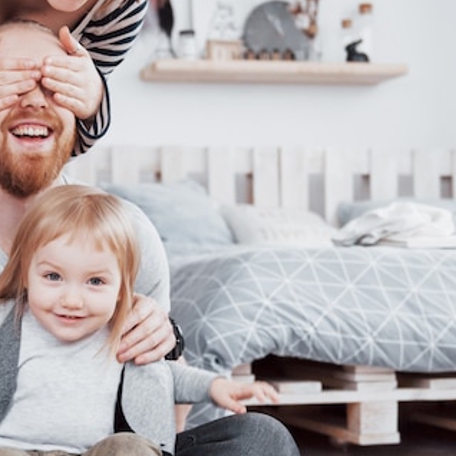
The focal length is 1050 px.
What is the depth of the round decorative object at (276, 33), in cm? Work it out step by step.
Edge pixels: (242, 40), (309, 40)
Real size ≈ 26.7 cm
Size in the image = 309 − 242 = 67 px
Distance from the camera = focal length × real size / size in the image = 1050 × 26.7 / 67 = 418.4 cm
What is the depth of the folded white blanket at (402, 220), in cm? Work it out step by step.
Edge pixels: (334, 236), (454, 225)
Real size ≈ 32.8 cm
Size in the image = √((454 − 334)² + (236 − 225)²) = 121 px
Distance from the camera = focal length × real size / size in the image = 1050 × 32.8 / 121 = 284.6 cm
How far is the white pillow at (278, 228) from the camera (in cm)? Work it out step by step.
Edge pixels: (227, 224), (335, 230)
Real size ≈ 36.2 cm
Size in the image = √((335 − 227)² + (230 − 224)²) = 108 px
Distance from the camera = focal length × real size / size in the image = 1050 × 36.2 / 108 = 351.9 cm
